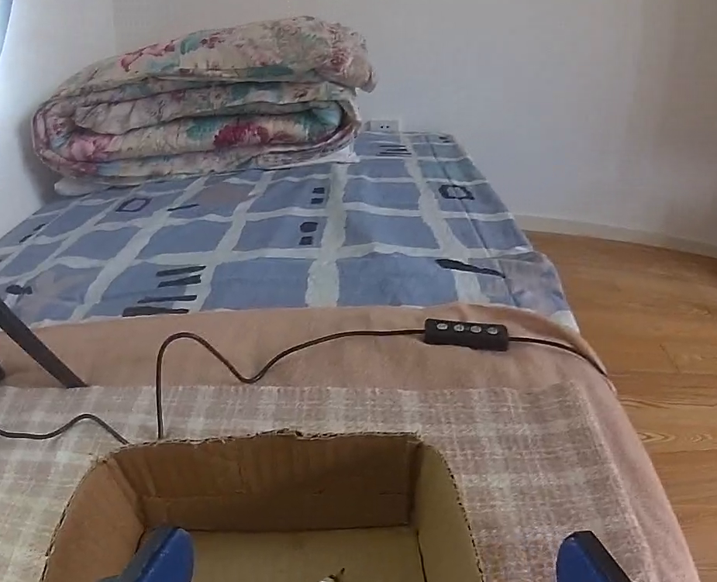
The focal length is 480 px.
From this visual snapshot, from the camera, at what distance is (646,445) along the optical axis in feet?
2.238

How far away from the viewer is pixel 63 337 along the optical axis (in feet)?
1.321

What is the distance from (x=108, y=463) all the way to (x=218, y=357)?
0.561 feet

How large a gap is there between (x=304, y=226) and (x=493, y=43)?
98.7 centimetres

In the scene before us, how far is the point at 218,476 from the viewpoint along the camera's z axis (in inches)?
8.38

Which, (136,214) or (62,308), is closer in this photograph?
(62,308)

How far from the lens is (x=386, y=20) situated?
1229 mm

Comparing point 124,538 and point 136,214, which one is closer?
point 124,538

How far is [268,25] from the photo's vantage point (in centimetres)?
83.7

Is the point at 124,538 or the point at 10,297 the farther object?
the point at 10,297

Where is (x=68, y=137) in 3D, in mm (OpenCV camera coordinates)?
(-630, -375, 884)

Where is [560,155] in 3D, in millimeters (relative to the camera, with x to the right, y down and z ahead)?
(628, -458, 1390)

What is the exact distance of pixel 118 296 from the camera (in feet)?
1.683

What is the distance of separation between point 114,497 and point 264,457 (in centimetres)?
8.3

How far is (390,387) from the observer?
333mm

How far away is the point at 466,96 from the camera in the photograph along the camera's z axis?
4.372ft

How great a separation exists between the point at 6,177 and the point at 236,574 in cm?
105.1

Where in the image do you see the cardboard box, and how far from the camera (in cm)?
[445, 499], 18.5 cm
